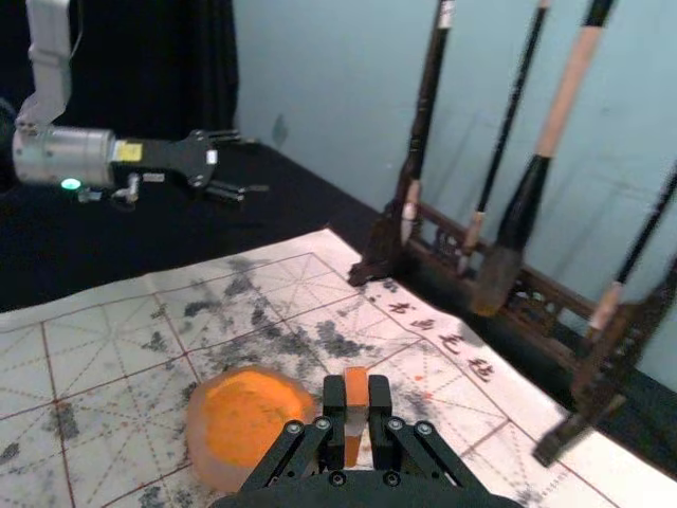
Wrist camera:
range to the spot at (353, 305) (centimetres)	45.0
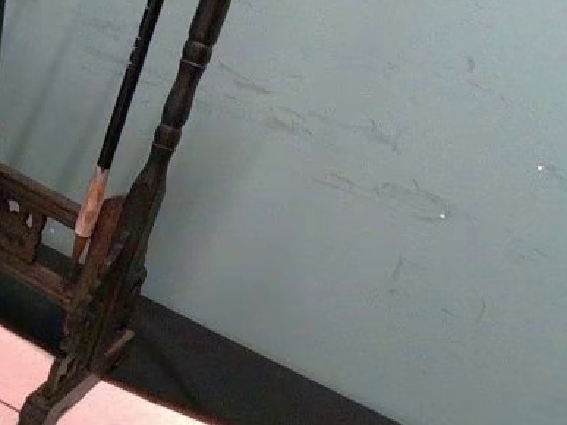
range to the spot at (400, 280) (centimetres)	40.4
